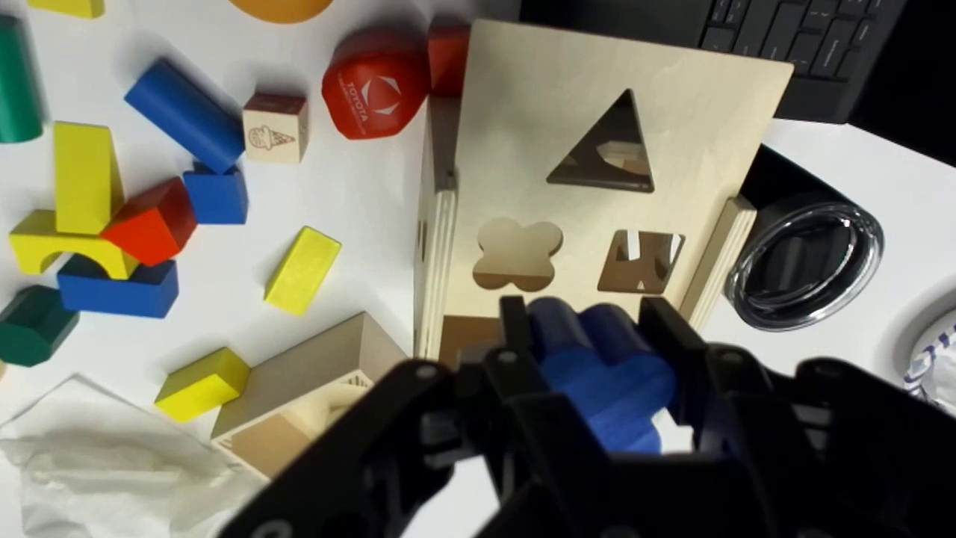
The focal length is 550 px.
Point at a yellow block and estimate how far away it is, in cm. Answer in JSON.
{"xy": [86, 178], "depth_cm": 32.4}
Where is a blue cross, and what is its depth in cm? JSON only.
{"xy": [609, 384], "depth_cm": 13.6}
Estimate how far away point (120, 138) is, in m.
0.326
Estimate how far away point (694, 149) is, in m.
0.224
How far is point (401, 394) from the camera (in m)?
0.111
